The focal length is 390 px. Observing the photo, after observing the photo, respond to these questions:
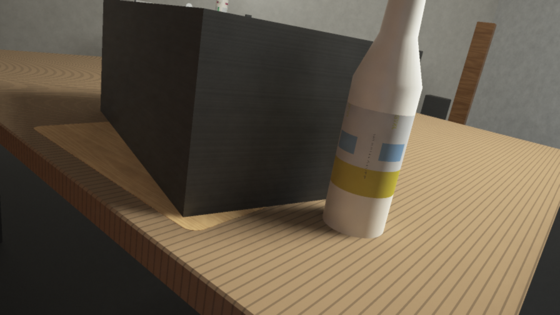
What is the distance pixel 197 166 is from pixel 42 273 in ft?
4.179

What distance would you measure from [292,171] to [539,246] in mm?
265

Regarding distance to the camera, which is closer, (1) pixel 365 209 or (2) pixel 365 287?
(2) pixel 365 287

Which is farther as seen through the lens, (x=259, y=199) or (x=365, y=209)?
(x=259, y=199)

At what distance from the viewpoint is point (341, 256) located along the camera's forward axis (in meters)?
0.315

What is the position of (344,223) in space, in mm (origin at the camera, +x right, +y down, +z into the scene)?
(58, 60, 351)

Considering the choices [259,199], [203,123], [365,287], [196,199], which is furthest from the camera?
[259,199]

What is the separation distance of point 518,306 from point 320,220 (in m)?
0.169

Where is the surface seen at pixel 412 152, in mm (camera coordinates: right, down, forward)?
(242, -9, 706)

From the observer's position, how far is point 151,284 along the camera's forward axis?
1.335m

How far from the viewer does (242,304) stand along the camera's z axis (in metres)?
0.240

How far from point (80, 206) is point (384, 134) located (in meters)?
0.287

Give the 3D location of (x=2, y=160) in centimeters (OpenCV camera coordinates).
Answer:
(-150.0, 1.9, 209.4)

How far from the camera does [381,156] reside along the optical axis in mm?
328

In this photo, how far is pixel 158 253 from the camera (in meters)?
0.289

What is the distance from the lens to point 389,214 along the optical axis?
41.5cm

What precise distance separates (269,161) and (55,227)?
153.3 cm

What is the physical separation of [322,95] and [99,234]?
148.1 centimetres

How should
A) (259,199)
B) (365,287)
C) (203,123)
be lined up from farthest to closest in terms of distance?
(259,199) > (203,123) > (365,287)

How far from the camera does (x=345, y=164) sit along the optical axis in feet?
1.125

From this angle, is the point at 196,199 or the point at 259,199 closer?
the point at 196,199

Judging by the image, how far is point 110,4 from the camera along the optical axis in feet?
1.766

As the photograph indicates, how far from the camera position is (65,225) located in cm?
159.5
